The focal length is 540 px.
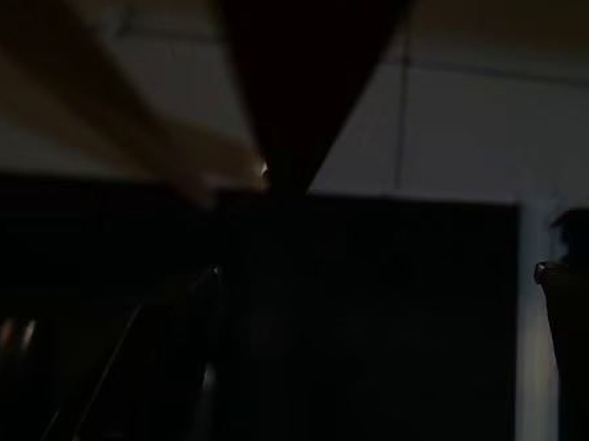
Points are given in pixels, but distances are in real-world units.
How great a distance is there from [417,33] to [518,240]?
31.7cm

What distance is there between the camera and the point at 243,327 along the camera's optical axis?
2.264 ft

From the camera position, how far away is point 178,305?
93 millimetres

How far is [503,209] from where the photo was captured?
0.715m

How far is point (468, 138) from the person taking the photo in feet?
2.369

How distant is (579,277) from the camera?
99mm

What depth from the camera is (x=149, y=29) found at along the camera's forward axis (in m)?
0.700

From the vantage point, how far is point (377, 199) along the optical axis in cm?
70.3

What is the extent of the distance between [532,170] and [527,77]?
0.141 m

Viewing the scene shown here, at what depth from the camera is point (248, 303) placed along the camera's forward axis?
69.1 cm

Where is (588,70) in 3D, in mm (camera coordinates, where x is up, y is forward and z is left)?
(228, 775, -446)

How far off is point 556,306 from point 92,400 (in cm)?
8.3

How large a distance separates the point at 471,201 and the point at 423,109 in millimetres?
142

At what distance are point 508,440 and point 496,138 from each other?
0.409 metres

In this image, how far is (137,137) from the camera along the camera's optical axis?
43.1 centimetres

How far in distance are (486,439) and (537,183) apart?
35.3cm

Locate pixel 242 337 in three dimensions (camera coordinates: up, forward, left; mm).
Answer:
(-147, 690, 65)

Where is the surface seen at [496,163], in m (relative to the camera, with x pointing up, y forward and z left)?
(0.079, 0.722, -0.279)
